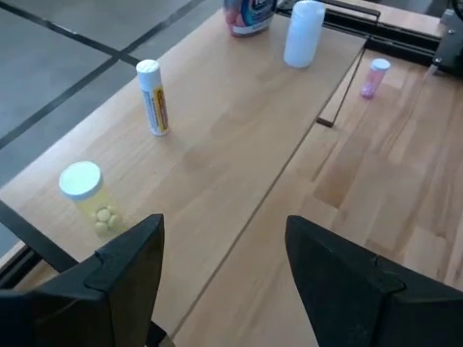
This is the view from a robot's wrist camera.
Operator: To help a person at the camera spot the white cap at x=81, y=176, should I tell them it's left or right of the white bottle at x=307, y=17?
Robot: left
Operator: In standard image coordinates, where y grows downward, which of the white cap at x=81, y=176 or the white bottle at x=307, y=17 has the smaller y value?
Robot: the white bottle
Operator: To stop the yellow-labelled vial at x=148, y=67 from being pushed sideways into the white bottle at x=307, y=17, which side of the yellow-labelled vial should a stopper go on, left or right, as the camera sees it?
Robot: right
Operator: If the right half of the photo were blacked out, could you still see the white cap at x=81, y=176?
Robot: yes
Operator: Suppose the image is rotated 180 degrees. Which of the white cap at x=81, y=176 or the white bottle at x=307, y=17 would end up nearer the bottom edge?
Robot: the white bottle
Operator: If you covered the left half of this photo with your hand, would most of the yellow-labelled vial still be visible?
Robot: no
